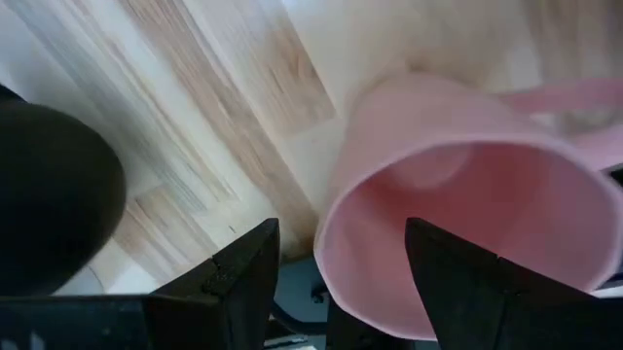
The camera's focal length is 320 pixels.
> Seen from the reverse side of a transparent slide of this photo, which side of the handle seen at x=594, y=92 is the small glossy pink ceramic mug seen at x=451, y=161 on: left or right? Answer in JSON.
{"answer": "right"}
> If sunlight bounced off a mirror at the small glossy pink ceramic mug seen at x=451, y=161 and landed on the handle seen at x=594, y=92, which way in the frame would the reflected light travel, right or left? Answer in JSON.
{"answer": "right"}
